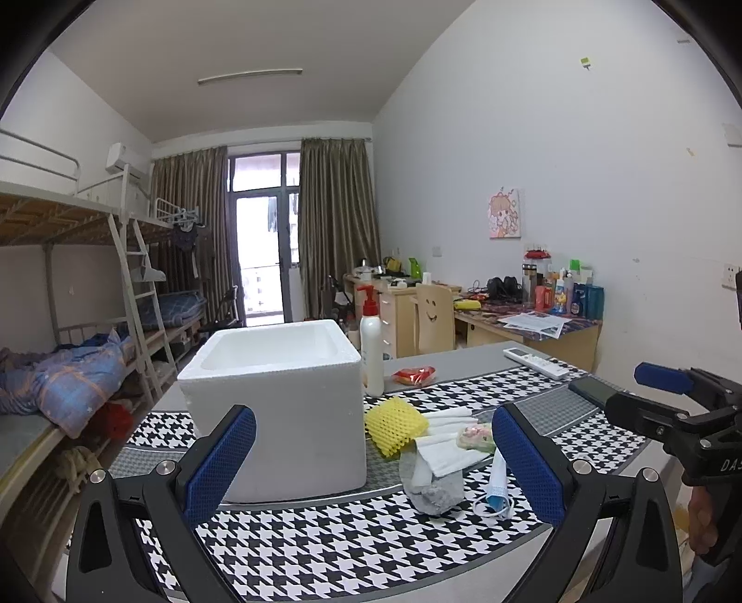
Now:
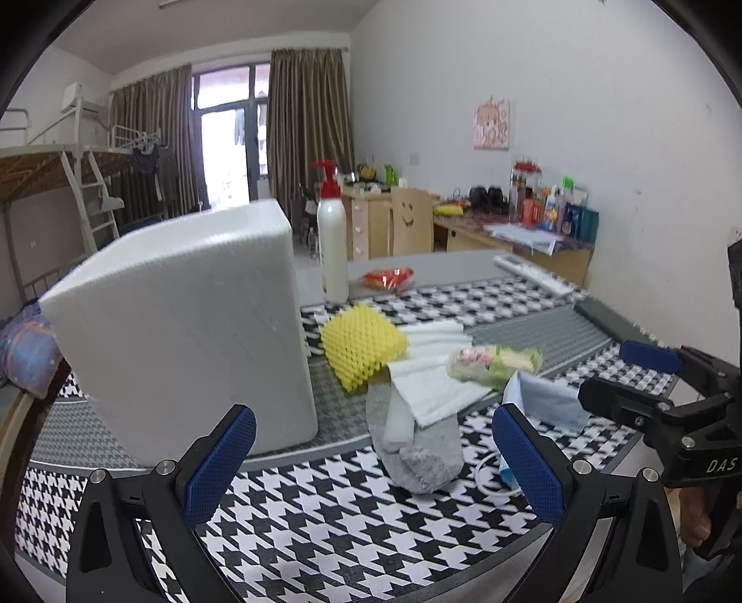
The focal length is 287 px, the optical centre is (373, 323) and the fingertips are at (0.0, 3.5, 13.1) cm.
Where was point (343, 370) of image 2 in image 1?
[383, 443]
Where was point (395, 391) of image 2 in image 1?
[419, 456]
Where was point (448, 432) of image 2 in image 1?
[455, 480]
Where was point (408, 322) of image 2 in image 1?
[430, 409]
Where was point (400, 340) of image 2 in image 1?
[423, 422]
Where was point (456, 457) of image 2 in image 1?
[459, 494]
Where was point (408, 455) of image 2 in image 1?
[427, 490]
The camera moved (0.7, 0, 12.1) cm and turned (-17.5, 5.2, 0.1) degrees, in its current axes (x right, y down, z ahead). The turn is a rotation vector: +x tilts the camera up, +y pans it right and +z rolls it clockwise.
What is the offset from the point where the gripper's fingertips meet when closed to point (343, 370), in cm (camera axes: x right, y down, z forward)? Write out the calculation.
Same point in image 1: (383, 443)
Lens distortion: too large to triangulate
Depth by eye: about 25.9 cm
Right of the camera = (x - centre x) * depth / focal length = (343 - 373) * 25.9 / 287 = -2.7 cm
Down from the camera = (y - centre y) * depth / focal length = (370 - 323) * 25.9 / 287 = 4.2 cm
Offset = (right, down, depth) - fingertips = (-2.7, 4.2, 25.9) - (0.0, 3.5, 13.1) = (-2.7, 0.7, 12.8) cm
Between the fingers? no
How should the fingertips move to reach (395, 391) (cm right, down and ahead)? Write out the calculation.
Same point in image 1: (419, 456)
Lens distortion: too large to triangulate
Depth by eye: about 24.1 cm
Right of the camera: about 1.9 cm
Down from the camera: about 5.9 cm
Offset = (right, down, depth) - fingertips = (1.9, 5.9, 24.1) - (0.0, 3.5, 13.1) = (1.9, 2.4, 11.0) cm
Between the fingers? no
